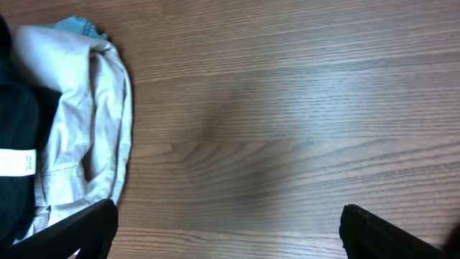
Question: Operator question: how far should I jog the arm left/right and up/down to center on the cloth at (70, 61)?
1) 0.18m left, then 0.03m down 2) 0.18m left, then 0.03m up 3) 0.18m right, then 0.03m down 4) 0.18m right, then 0.03m up
Answer: 2

Question: left or right to line up w/ the small white rectangular tag at (18, 160)?
1) left 2) right
Answer: 1

Question: Project the fingertip-to-cloth at (70, 61) vector onto the approach axis: how long is it?
1) 0.31m 2) 0.48m 3) 0.77m 4) 0.19m
Answer: 4

Question: Please estimate how far the small white rectangular tag at (18, 160) lies ahead of the gripper tips along its pointing axis.
1) 0.12m 2) 0.05m 3) 0.08m 4) 0.03m
Answer: 1

